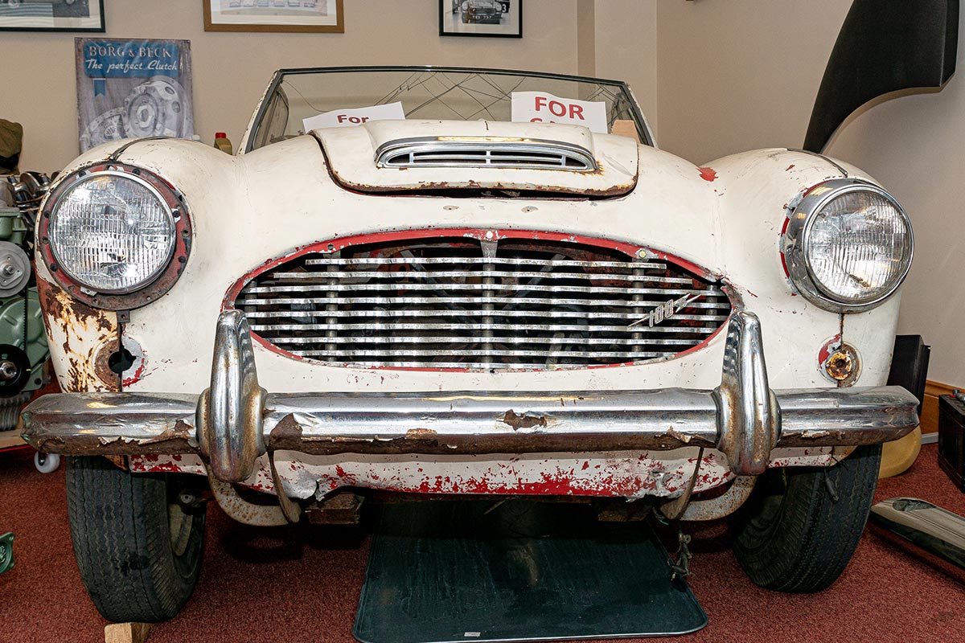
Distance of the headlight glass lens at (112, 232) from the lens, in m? The camera is 1.845 m from the headlight glass lens at (112, 232).
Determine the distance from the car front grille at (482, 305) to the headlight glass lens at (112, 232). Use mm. approx 603 mm
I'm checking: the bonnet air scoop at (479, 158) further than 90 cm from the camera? Yes
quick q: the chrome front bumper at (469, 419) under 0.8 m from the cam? No
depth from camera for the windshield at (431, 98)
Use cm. Close to 313.7 cm.
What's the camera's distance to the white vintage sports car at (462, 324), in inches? That's 75.7 in.
